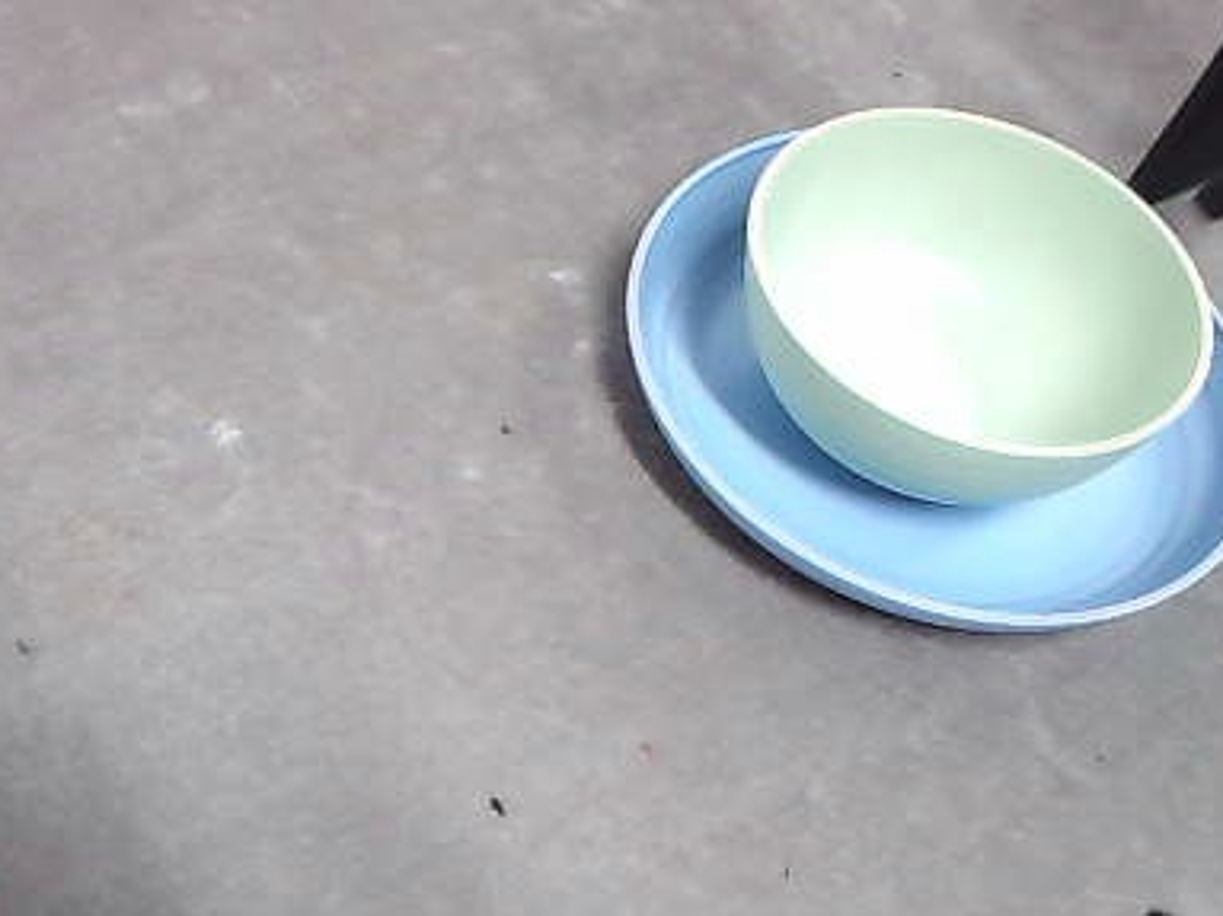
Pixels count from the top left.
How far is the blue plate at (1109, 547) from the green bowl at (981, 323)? 96 mm
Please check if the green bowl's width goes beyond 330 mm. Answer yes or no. no
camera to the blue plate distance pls 434 mm
